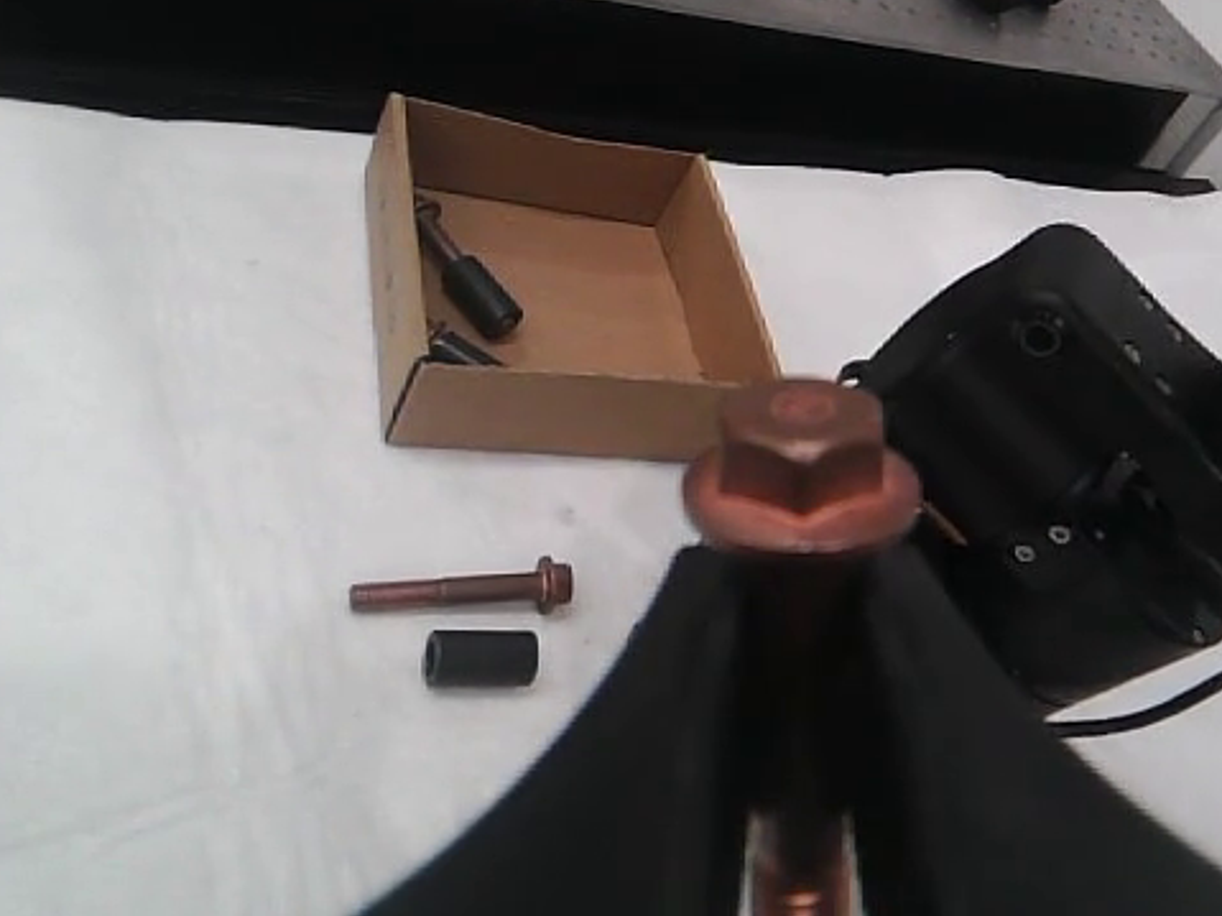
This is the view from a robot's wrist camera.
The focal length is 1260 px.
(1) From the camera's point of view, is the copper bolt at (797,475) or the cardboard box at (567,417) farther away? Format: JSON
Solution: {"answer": "cardboard box"}
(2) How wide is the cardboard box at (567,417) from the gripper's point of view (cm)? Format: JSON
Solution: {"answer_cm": 15.8}
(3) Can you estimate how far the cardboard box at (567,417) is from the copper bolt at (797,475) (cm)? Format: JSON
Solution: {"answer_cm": 38.8}
